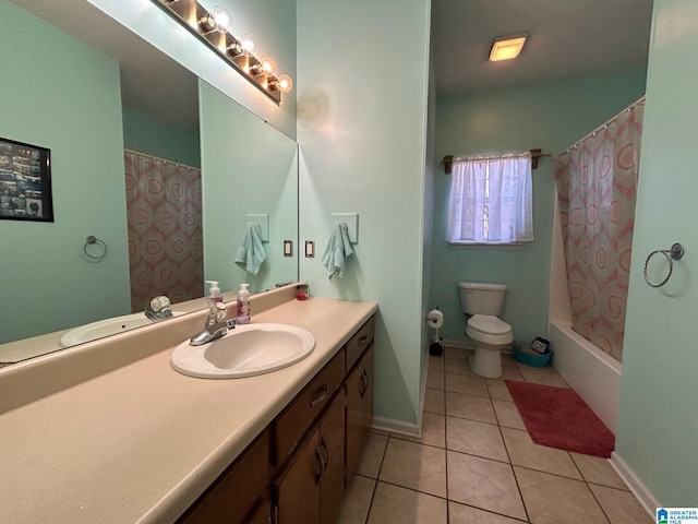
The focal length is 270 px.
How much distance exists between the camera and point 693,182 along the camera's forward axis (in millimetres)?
990

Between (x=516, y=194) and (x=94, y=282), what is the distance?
9.82 ft

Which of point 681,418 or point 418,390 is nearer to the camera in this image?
point 681,418

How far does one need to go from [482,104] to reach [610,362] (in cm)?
239

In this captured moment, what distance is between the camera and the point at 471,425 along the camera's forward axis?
1.69 m

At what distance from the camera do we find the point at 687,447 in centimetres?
98

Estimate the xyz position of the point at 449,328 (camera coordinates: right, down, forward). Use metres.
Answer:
(1.07, 0.70, 2.87)

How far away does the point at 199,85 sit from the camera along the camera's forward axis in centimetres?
107

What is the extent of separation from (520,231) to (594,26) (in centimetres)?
150

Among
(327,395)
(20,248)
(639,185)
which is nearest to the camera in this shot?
(20,248)

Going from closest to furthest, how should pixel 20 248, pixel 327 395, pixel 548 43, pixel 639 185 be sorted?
1. pixel 20 248
2. pixel 327 395
3. pixel 639 185
4. pixel 548 43

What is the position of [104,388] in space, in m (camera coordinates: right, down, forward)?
(-0.60, 0.31, 0.66)

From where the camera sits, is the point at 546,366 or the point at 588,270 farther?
the point at 546,366

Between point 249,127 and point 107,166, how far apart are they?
2.40ft

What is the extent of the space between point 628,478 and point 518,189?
2142 millimetres

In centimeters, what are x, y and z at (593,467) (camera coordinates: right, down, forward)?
(124, 104, 137)

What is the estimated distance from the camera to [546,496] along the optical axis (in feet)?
4.03

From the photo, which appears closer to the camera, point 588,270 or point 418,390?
point 418,390

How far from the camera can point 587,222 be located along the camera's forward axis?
209cm

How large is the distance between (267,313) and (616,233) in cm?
223

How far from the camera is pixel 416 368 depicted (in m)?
1.56

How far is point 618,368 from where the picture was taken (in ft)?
5.43

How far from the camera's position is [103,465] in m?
0.43
